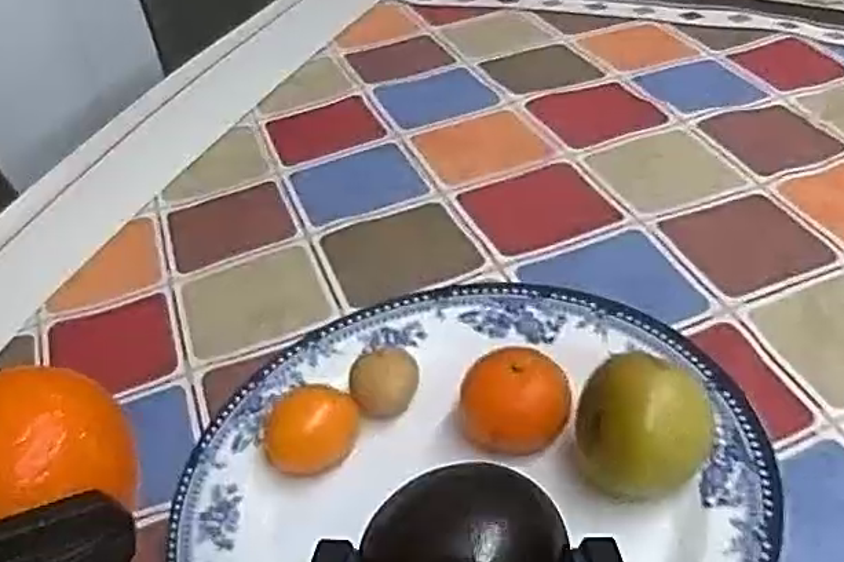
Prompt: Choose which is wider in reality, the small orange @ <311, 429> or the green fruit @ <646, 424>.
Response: The green fruit.

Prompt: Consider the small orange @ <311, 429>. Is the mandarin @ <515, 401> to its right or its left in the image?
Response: Right.

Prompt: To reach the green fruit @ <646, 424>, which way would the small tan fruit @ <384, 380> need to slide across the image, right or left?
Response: Right.

